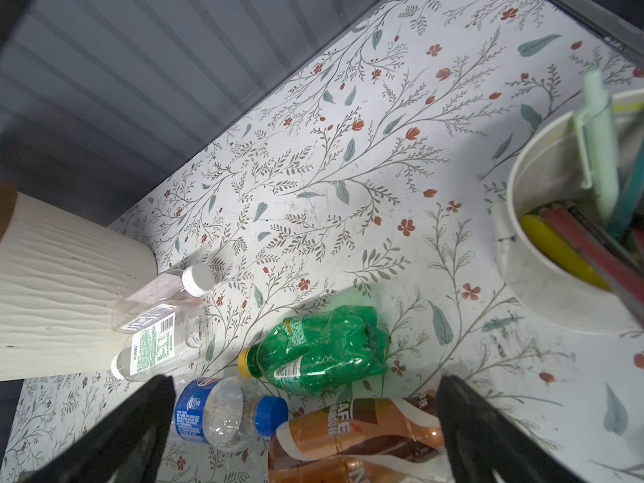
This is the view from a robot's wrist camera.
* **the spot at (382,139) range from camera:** 13 inches
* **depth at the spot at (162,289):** 14 inches
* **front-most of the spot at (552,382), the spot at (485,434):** the spot at (485,434)
